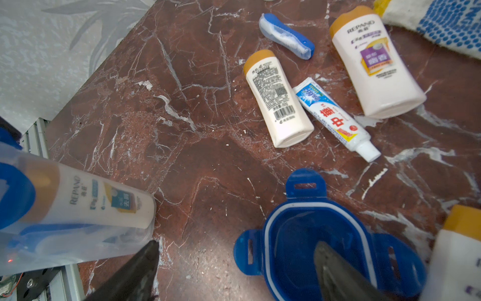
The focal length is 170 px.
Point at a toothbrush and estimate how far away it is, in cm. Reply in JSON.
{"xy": [286, 36], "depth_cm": 21.6}
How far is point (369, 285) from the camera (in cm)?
6.3
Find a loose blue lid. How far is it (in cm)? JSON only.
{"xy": [313, 234], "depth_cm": 14.1}
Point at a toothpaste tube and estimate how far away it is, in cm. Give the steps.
Pixel: (335, 119)
Opposite edges: (299, 84), (376, 158)
Apparent span = sqrt((376 - 299)**2 + (158 - 84)**2) = 107 px
Physical span ~ 10.4 cm
Depth = focal length * physical span / apparent span = 170 * 10.4 / 107 = 16.5 cm
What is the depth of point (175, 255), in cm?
18.0
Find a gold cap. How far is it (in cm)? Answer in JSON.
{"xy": [39, 192], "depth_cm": 11.1}
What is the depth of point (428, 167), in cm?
13.1
